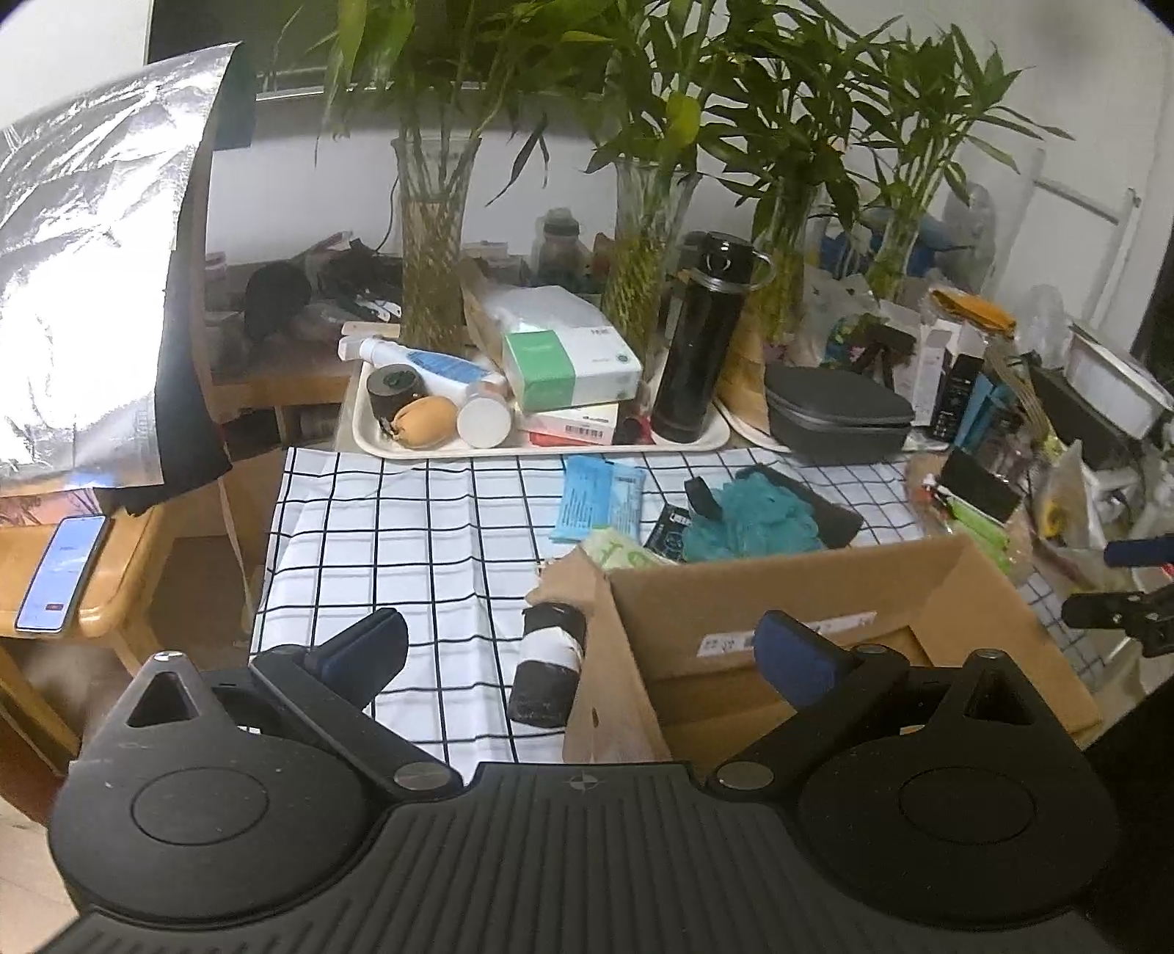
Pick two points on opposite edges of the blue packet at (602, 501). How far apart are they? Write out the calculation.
Physical size: about 7.5 cm
Opposite edges: (562, 497), (641, 506)
Apparent size = sqrt((641 - 562)^2 + (506 - 497)^2) = 80 px
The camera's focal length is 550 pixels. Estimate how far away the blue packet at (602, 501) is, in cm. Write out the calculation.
Distance from the camera = focal length * physical size / apparent size = 550 * 7.5 / 80 = 51.6 cm
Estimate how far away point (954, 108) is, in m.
0.530
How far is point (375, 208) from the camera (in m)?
0.965
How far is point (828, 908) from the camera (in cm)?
3.7
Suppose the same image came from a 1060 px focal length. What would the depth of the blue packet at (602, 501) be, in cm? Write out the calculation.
Distance from the camera = focal length * physical size / apparent size = 1060 * 7.5 / 80 = 99.4 cm
